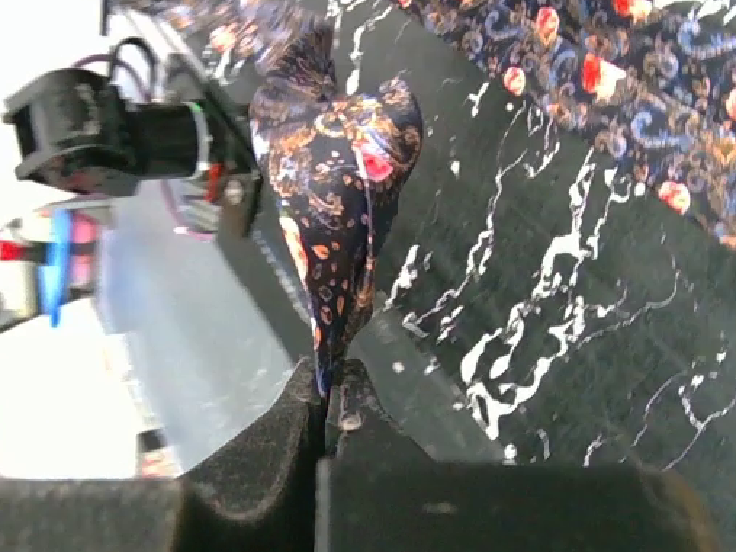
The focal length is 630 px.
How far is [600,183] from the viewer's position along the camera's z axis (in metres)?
0.25

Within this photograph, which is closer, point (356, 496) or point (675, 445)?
point (356, 496)

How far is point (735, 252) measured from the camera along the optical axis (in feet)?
0.69

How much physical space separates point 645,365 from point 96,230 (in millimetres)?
875

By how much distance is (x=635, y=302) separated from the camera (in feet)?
0.80

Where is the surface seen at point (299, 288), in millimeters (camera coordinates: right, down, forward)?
(-49, 9, 453)

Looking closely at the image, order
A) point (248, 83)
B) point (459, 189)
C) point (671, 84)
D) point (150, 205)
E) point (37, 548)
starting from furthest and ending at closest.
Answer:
point (150, 205)
point (248, 83)
point (459, 189)
point (671, 84)
point (37, 548)

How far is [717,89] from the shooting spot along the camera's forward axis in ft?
0.68

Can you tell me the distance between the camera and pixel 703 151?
212mm

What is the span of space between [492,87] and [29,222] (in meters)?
0.90

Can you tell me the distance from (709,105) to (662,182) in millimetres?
28

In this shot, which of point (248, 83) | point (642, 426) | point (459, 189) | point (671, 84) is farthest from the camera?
point (248, 83)

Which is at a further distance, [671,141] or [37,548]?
[671,141]

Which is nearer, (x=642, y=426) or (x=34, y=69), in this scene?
(x=642, y=426)

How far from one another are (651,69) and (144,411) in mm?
813

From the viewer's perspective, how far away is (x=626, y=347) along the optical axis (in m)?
0.25

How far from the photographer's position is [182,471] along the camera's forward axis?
2.566 feet

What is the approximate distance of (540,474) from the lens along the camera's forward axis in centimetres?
3.3

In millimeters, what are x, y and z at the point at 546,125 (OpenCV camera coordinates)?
(75, -63, 266)

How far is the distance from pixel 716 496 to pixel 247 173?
0.38 meters

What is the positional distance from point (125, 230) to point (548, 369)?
2.201 ft

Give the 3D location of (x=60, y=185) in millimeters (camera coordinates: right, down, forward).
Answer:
(-231, -68, 470)

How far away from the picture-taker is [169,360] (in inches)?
29.33
